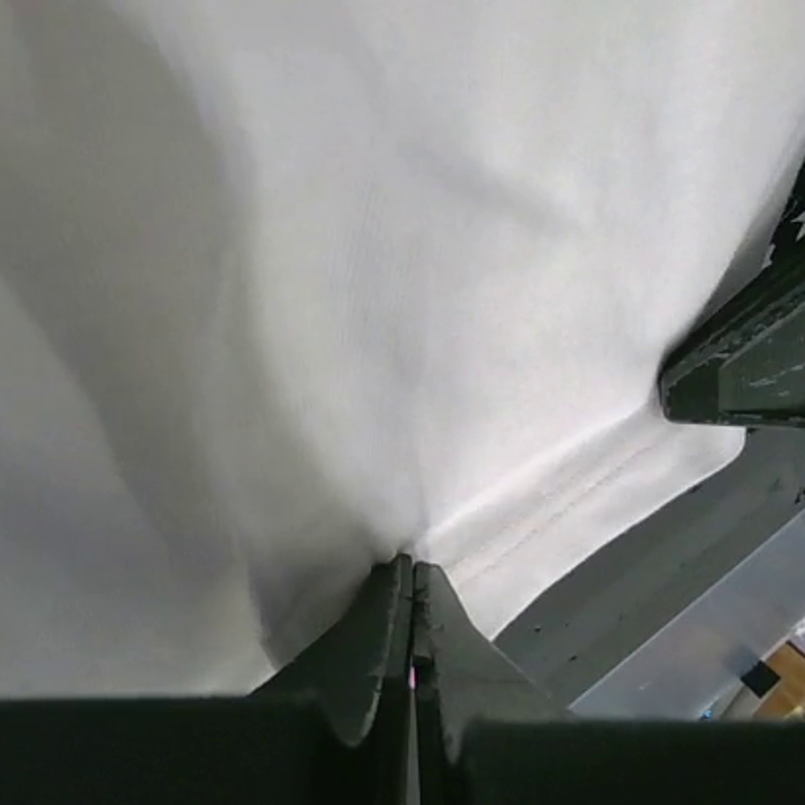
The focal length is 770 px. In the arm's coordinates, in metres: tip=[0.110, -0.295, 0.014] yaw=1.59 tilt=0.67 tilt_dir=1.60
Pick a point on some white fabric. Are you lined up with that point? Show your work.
White fabric: at (205, 305)
Spot straight below the gripper: (400, 563)
Gap right in the image ≈ -0.026 m
Gap up in the image ≈ 0.073 m
Image right, in the arm's axes = (cos(yaw), sin(yaw)) = (cos(1.59), sin(1.59)) = (-0.019, 1.000)
Image up, in the arm's axes = (-sin(yaw), cos(yaw)) = (-1.000, -0.019)
Move = gap right × image right + gap up × image up = -0.026 × (-0.019, 1.000) + 0.073 × (-1.000, -0.019) = (-0.073, -0.027) m
Target = tip + move = (0.110, -0.295) + (-0.073, -0.027) = (0.037, -0.322) m
Length of the move = √((-0.073)² + (-0.027)²) = 0.078 m
Lined up (within 0.02 m)? 0.078 ≥ 0.02, so no
